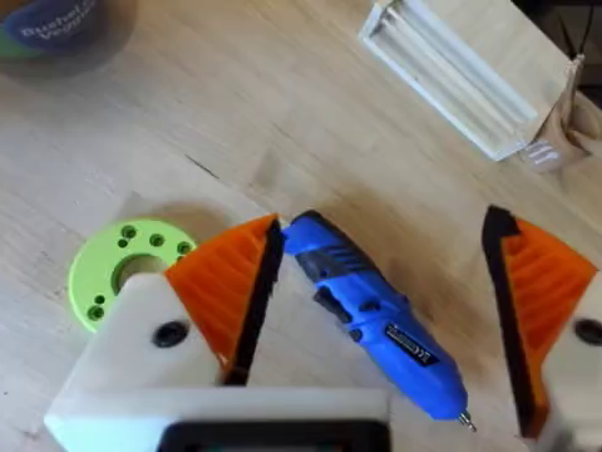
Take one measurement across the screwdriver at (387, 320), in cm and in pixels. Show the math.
Physical size ≈ 4.7 cm
Opposite edges: (361, 346), (408, 301)
Apparent size = √((408 - 361)² + (346 - 301)²) = 65 px
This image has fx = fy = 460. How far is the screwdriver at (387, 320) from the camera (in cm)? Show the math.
Depth = focal length · physical size / apparent size = 460 · 4.7 / 65 = 33.3 cm
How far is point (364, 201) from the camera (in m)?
0.420
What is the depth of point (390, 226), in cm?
42.2
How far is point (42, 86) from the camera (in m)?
0.354
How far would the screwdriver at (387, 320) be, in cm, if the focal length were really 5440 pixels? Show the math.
Depth = focal length · physical size / apparent size = 5440 · 4.7 / 65 = 393.4 cm
